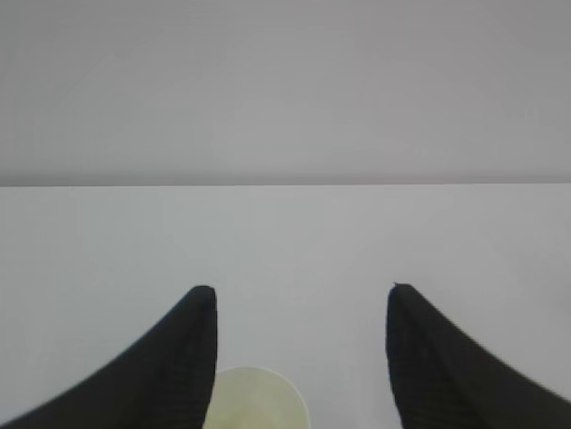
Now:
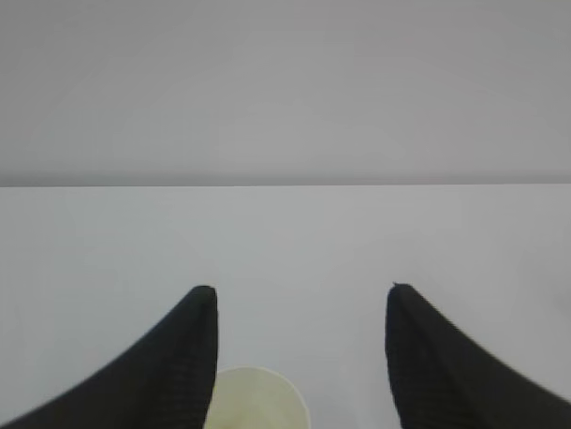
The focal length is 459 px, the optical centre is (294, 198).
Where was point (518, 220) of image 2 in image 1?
[518, 220]
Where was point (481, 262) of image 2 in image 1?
[482, 262]
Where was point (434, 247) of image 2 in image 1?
[435, 247]
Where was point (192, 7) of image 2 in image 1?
[192, 7]
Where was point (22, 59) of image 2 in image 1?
[23, 59]
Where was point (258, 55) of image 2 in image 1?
[258, 55]
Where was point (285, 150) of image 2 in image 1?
[286, 150]
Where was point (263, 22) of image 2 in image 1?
[263, 23]
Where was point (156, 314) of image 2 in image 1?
[156, 314]
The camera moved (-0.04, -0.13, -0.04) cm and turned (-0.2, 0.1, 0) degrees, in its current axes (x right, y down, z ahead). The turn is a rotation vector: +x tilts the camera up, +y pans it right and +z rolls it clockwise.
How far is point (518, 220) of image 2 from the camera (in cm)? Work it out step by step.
In image 1: (518, 220)
Lens distortion: small
Corrected for the turn = (518, 220) rotated by (0.2, -0.1, 0) degrees = (517, 218)
Shift in y = 218 − 220 = -2 px, too small to triangulate
Depth by eye ≈ 57.0 cm
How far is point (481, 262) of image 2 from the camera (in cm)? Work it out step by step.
In image 1: (482, 262)
Lens distortion: small
Corrected for the turn = (482, 262) rotated by (0.2, -0.1, 0) degrees = (481, 260)
Shift in y = 260 − 262 = -2 px, too small to triangulate
Depth by eye ≈ 49.6 cm
